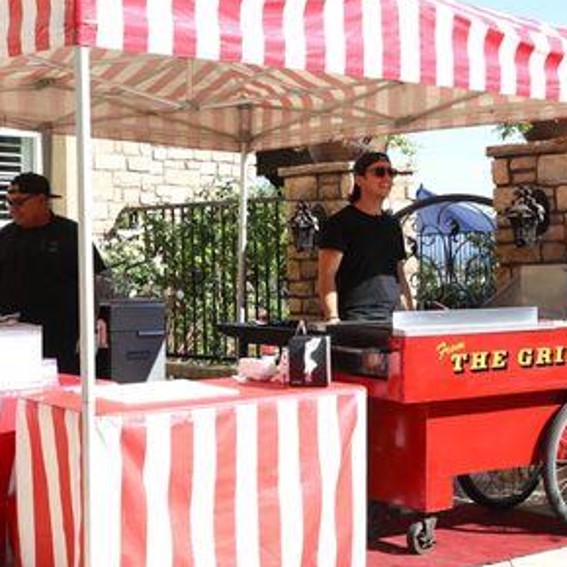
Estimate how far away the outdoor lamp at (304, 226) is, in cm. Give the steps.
Opposite edges: (306, 201), (306, 251)
Real size: about 36.7 cm
Apparent size = 251 - 201 = 50 px
Focal length: about 1210 px
Depth = focal length * real size / apparent size = 1210 * 36.7 / 50 = 888.1 cm
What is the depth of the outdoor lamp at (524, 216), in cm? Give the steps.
Opposite edges: (525, 185), (525, 246)
Real size: about 36.1 cm
Apparent size = 246 - 185 = 61 px
Depth = focal length * real size / apparent size = 1210 * 36.1 / 61 = 716.1 cm
